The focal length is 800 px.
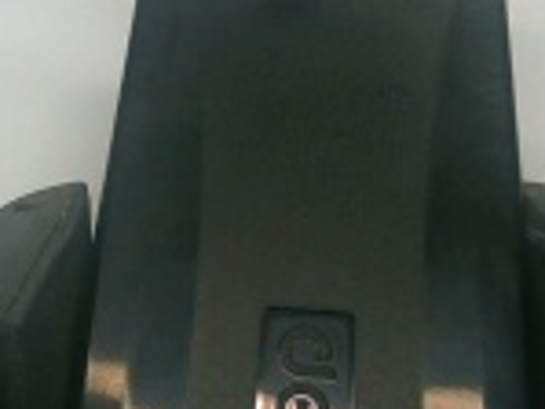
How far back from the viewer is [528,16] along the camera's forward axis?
0.498 feet

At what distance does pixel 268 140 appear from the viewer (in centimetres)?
9.4

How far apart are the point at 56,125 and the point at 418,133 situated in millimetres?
70

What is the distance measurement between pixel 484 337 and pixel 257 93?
3.9cm

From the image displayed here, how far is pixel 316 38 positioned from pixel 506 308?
4.1 centimetres

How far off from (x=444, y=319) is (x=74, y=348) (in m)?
0.039

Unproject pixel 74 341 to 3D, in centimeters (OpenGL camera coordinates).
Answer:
(-2.1, -1.5, -8.3)

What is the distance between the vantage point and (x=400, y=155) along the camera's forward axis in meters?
0.094

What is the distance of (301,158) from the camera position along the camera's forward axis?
0.093 m

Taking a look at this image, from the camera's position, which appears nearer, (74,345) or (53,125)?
(74,345)

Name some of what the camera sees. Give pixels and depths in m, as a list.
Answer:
- black board eraser (309,213): 0.090 m

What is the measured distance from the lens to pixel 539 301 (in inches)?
3.51

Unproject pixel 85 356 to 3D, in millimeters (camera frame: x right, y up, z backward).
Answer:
(-21, -17, -86)

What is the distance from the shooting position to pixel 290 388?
0.079m

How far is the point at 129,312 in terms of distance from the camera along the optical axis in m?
0.084

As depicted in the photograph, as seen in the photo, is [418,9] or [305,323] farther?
[418,9]

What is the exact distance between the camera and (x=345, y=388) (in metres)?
0.080

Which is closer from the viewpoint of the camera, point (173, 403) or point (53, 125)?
point (173, 403)
